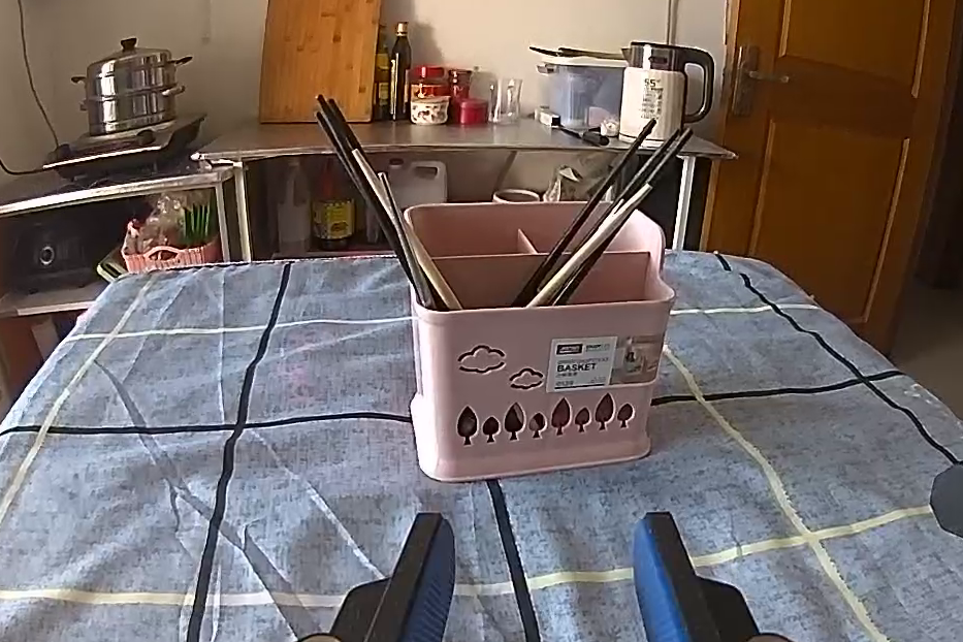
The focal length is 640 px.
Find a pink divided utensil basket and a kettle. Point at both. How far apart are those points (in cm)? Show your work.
Pink divided utensil basket: pixel (553, 386), depth ≈ 36.5 cm
Kettle: pixel (656, 84), depth ≈ 128.8 cm
Offset across the image ≈ 67.6 cm
Depth offset = 128.8 - 36.5 = 92.3 cm
Distance = √(offset across the image² + depth offset²) = √(67.6² + 92.3²) = 114.4 cm
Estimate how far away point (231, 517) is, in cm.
31.9
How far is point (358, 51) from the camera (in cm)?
144.2
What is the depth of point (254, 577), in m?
0.28
